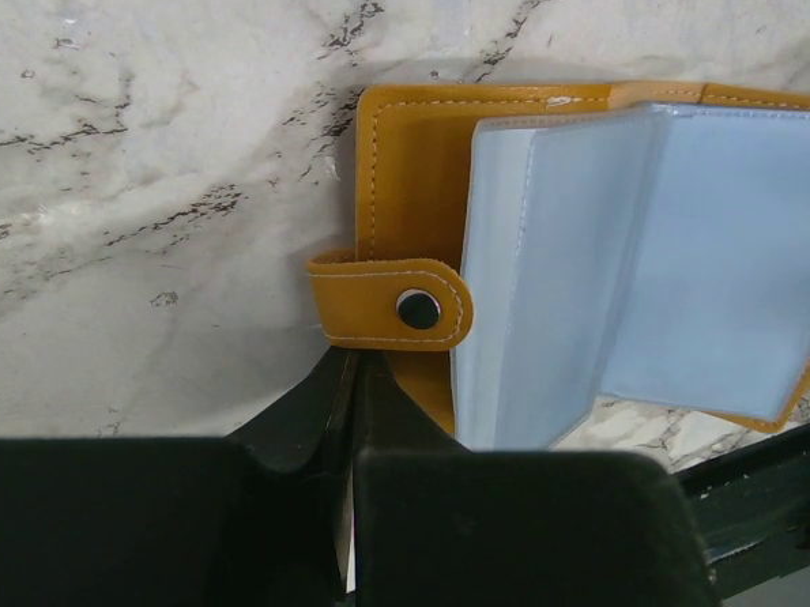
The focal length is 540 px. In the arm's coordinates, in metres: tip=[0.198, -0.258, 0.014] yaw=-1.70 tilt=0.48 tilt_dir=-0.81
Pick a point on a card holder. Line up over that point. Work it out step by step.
Card holder: pixel (415, 129)
Where the gripper would land: (352, 347)
Error right in the picture ≈ 0.013 m
Error up in the picture ≈ 0.062 m
Picture right, in the arm's axes = (cos(yaw), sin(yaw)) = (cos(-1.70), sin(-1.70)) = (-0.129, -0.992)
Picture up, in the arm's axes = (-sin(yaw), cos(yaw)) = (0.992, -0.129)
Move = error right × picture right + error up × picture up = 0.013 × (-0.129, -0.992) + 0.062 × (0.992, -0.129) = (0.060, -0.021) m
New position = tip + move = (0.198, -0.258) + (0.060, -0.021) = (0.258, -0.279) m
Distance to move = √(0.060² + (-0.021)²) = 0.064 m
Lined up before the move (within 0.02 m)? 0.064 ≥ 0.02, so no
